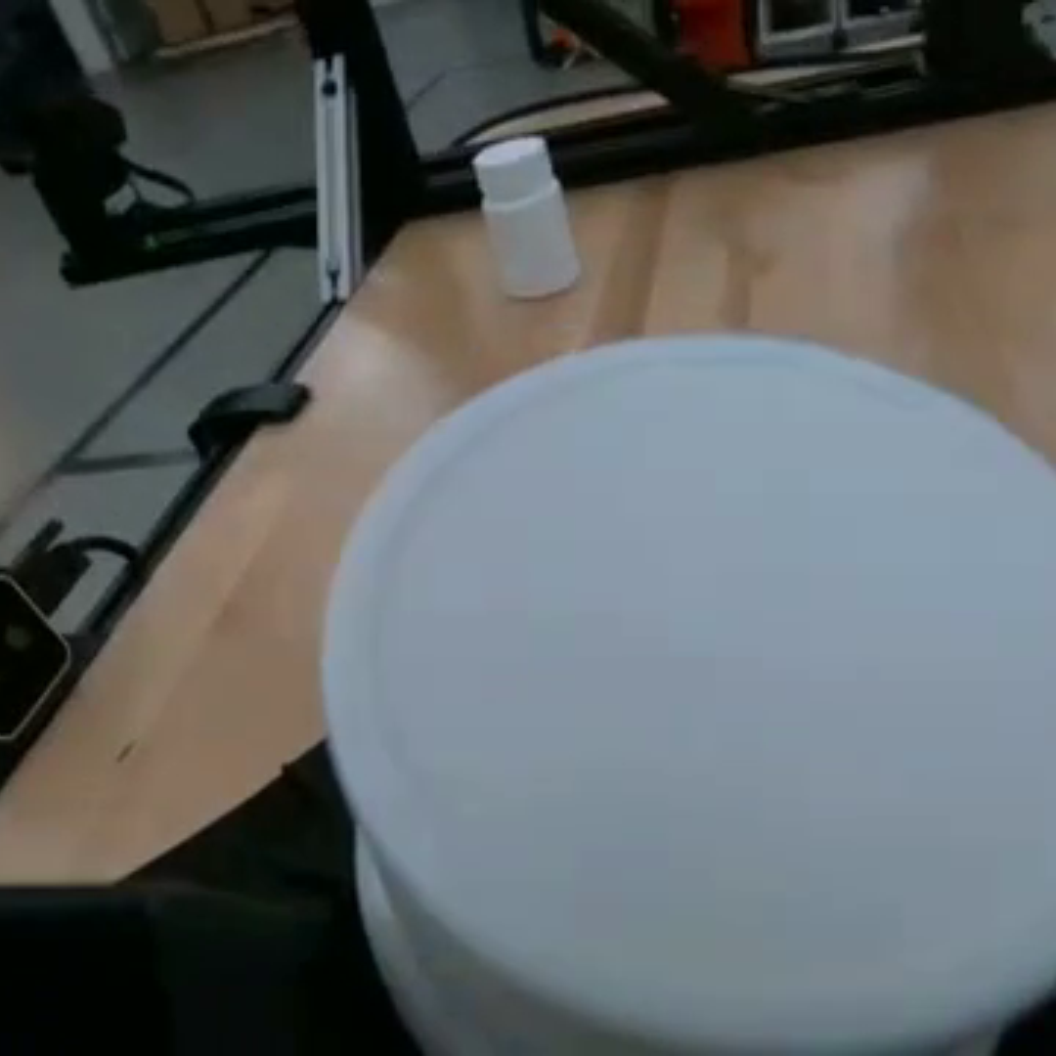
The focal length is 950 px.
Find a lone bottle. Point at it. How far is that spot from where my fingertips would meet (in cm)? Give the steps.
Where the fingertips would meet: pixel (623, 695), depth ≈ 10.9 cm
Lone bottle: pixel (526, 215), depth ≈ 45.7 cm
Ahead = object depth - fingertip depth = 45.7 - 10.9 = 34.8 cm
Right of the fingertips ≈ -1.3 cm
Down from the fingertips ≈ -17.3 cm
Straight-line distance = √(ahead² + right² + down²) = √(34.8² + (-1.3)² + (-17.3)²) = 38.9 cm
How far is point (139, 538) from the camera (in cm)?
39.9
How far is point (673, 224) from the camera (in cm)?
51.1
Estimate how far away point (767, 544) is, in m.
0.06
